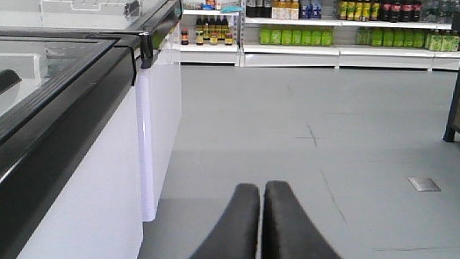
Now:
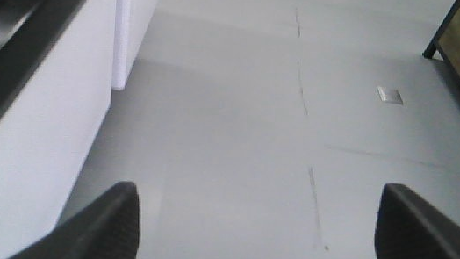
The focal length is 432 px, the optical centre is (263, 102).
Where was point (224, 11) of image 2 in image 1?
[239, 138]
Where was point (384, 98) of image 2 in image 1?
[420, 188]
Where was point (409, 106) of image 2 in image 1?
[447, 190]
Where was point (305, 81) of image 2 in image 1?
[333, 185]
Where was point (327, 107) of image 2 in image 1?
[363, 207]
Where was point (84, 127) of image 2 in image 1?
[118, 257]
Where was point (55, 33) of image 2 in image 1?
[84, 141]
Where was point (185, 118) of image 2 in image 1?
hidden
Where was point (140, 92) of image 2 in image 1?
[169, 229]
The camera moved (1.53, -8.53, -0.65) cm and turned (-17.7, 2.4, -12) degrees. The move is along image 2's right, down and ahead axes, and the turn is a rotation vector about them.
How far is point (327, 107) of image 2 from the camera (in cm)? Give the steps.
Match in image 1: (363, 207)
Lens distortion: small
With the camera's turn undone = (363, 207) rotated by (17.7, -2.4, 12) degrees = (332, 88)
Disparity in y = 88 - 107 = -19 px
Pixels from centre = 88 - 102 = -14 px
Depth = (focal length * move down - pixels from centre * move ahead) / disparity = (432 * (-8.53) - (-14) * (-0.65)) / (-19) = (-3684.96 - 9.1) / (-19) = -3694.06 / (-19) = 194.4 cm
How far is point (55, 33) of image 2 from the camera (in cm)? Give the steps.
Match in image 1: (84, 141)
Lens distortion: small
With the camera's turn undone = (84, 141) rotated by (17.7, -2.4, 12) degrees = (66, -36)
Disparity in y = -36 - 33 = -69 px
Pixels from centre = -36 - 102 = -138 px
Depth = (focal length * move down - pixels from centre * move ahead) / disparity = (432 * (-8.53) - (-138) * (-0.65)) / (-69) = (-3684.96 - 89.7) / (-69) = -3774.66 / (-69) = 54.7 cm
